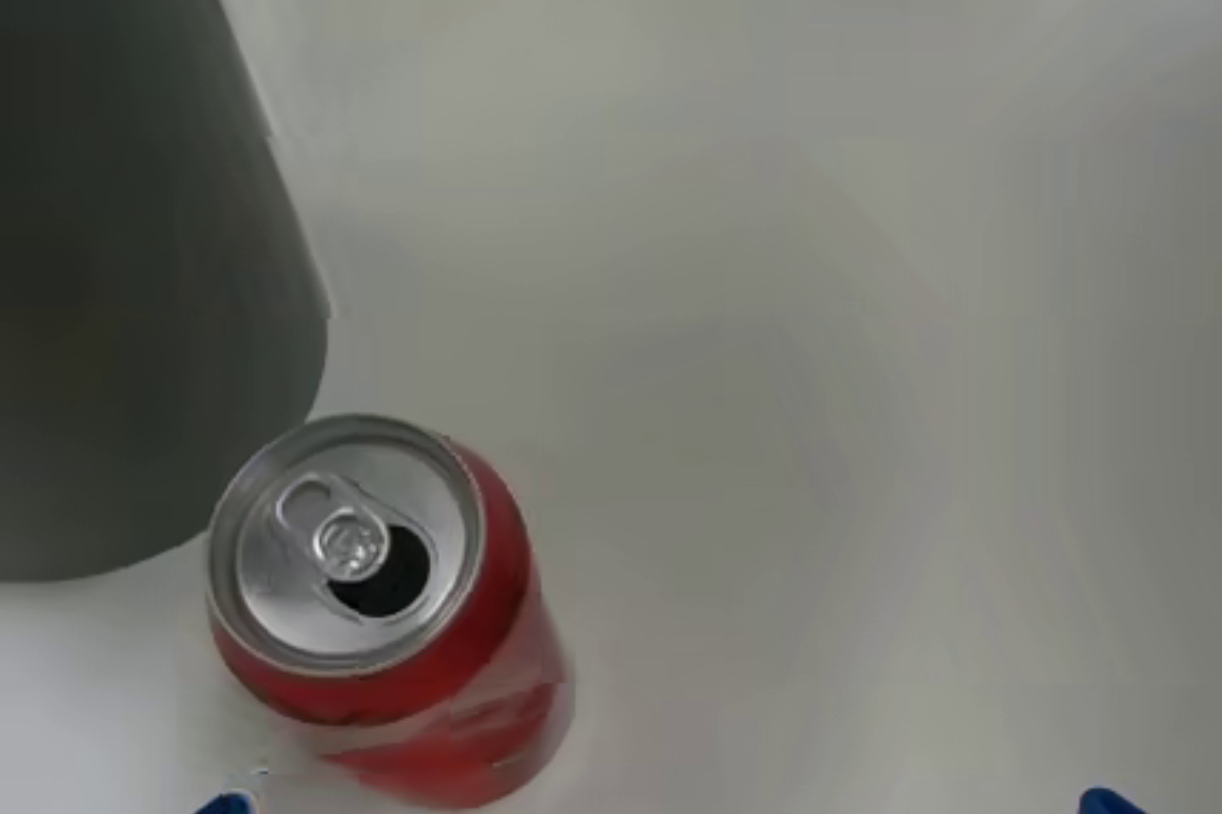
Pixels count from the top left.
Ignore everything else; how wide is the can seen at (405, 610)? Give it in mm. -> Roughly 61 mm.
